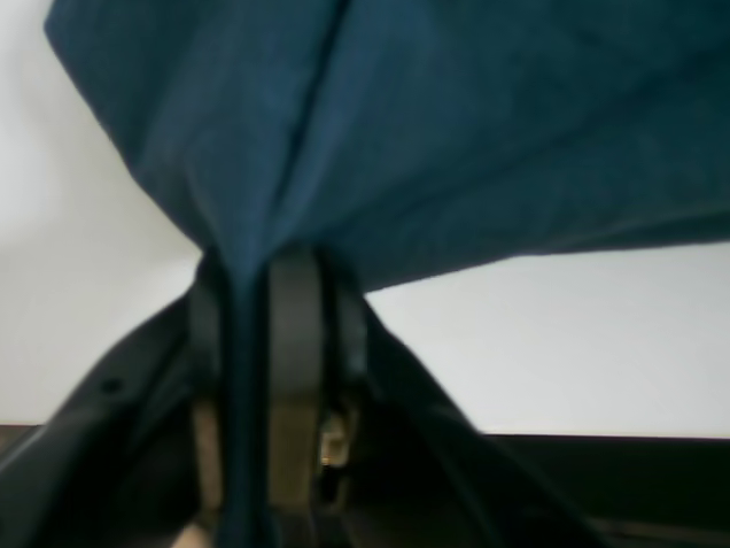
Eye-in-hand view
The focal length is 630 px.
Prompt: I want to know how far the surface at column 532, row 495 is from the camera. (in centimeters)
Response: 6.8 centimeters

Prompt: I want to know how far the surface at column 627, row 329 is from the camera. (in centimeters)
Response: 16.0 centimeters

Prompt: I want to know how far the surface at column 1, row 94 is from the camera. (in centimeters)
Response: 17.6 centimeters

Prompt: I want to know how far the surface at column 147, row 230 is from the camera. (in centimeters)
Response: 18.2 centimeters

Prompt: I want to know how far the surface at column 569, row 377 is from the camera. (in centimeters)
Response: 16.8 centimeters

